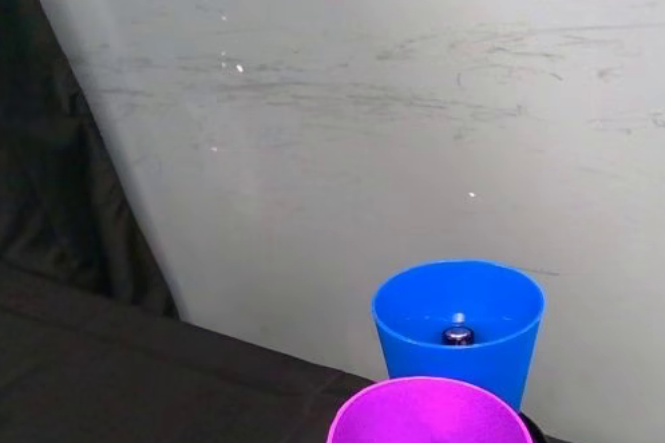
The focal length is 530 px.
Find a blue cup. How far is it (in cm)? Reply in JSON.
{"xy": [434, 300], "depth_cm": 22.2}
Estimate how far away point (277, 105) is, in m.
0.690
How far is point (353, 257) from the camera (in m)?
0.770
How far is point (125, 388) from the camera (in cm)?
44.2
